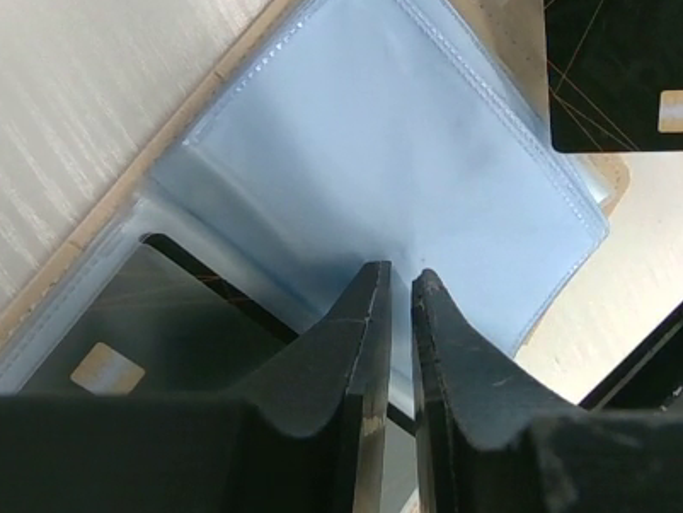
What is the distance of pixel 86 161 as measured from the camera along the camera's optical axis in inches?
5.18

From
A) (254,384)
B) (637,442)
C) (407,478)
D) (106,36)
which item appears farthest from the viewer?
(407,478)

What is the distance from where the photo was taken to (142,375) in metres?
0.135

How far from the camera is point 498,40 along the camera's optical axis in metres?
0.160

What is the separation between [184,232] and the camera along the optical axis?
0.444 ft

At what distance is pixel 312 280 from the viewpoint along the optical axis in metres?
0.147

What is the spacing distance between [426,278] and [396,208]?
2.2 centimetres

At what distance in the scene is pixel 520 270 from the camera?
0.166 meters

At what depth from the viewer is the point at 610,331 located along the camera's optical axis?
19.0cm

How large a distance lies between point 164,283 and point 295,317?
2.9 centimetres

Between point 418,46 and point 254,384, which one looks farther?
point 418,46

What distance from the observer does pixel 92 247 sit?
0.440 ft

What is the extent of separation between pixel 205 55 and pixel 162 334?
0.187 ft

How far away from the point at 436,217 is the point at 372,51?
0.041 metres

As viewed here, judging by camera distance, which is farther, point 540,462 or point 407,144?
point 407,144

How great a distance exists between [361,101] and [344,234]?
0.096ft

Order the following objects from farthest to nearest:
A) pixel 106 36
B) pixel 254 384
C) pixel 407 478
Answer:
pixel 407 478, pixel 106 36, pixel 254 384

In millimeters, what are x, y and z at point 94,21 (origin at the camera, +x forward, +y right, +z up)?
(128, -47, 45)

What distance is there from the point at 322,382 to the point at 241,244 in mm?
60

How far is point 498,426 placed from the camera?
68 mm

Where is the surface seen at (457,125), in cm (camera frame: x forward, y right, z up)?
(15.1, 2.7, 3.0)

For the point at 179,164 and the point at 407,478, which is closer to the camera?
the point at 179,164

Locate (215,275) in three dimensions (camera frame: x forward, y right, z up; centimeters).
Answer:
(13.8, -2.5, -0.4)
